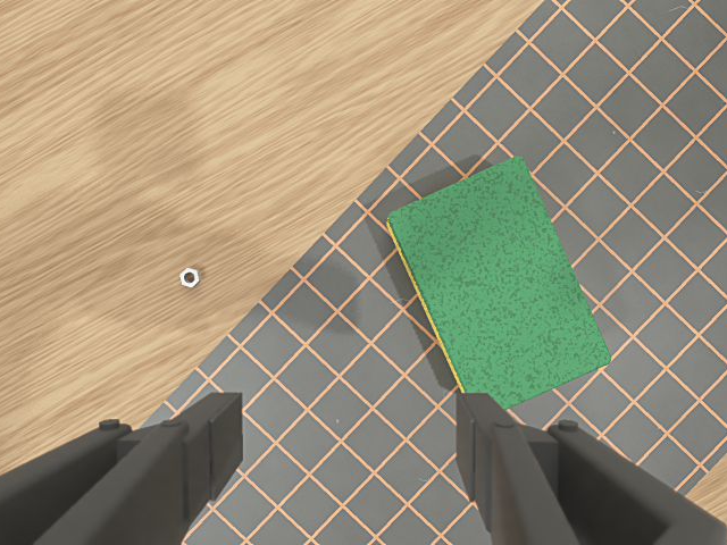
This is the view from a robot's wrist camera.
From the look of it, the surface at (423, 268) is 24.9 centimeters from the camera.
In this image, the depth of the surface at (44, 263) is roughly 29.6 centimeters.
From the viewpoint of this photo, the surface at (59, 349) is 29.7 centimeters away.
From the look of it, the nut seen at (185, 277) is 29.2 centimeters from the camera.
The segment joining the surface at (423, 268) and the surface at (59, 349) has a length of 21.1 centimeters.
The camera depth at the surface at (404, 220) is 24.8 centimeters.
The image puts the sponge seen at (499, 285) at a depth of 24.8 centimeters.
